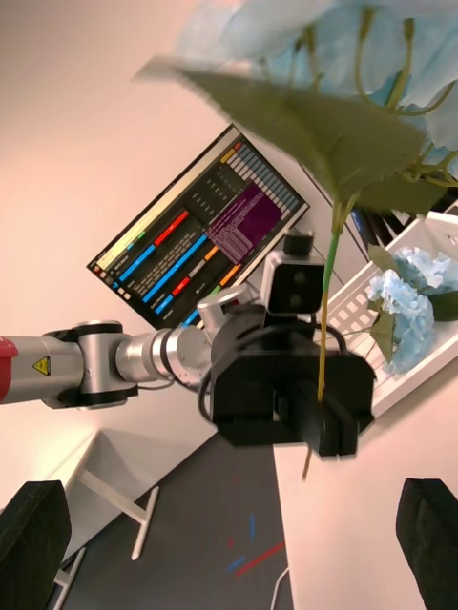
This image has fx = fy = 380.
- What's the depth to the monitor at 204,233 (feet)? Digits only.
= 6.5
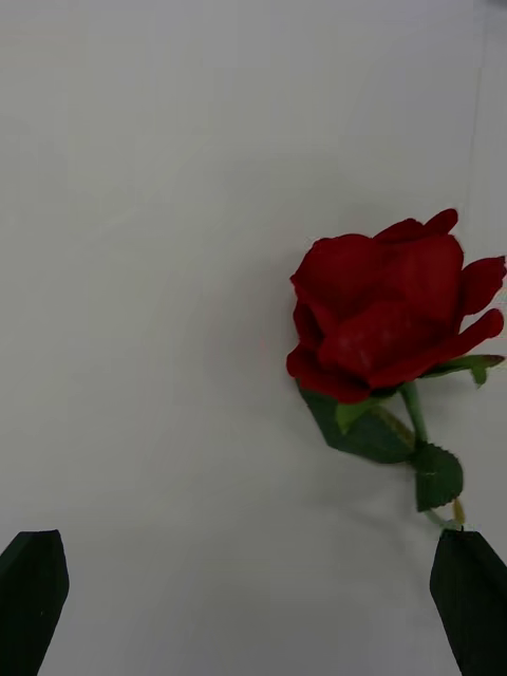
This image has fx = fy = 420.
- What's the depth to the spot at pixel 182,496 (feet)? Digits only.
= 0.7
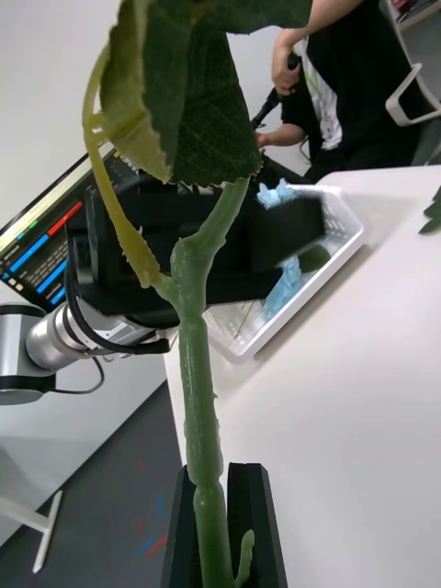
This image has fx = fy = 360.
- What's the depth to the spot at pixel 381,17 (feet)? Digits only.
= 3.9
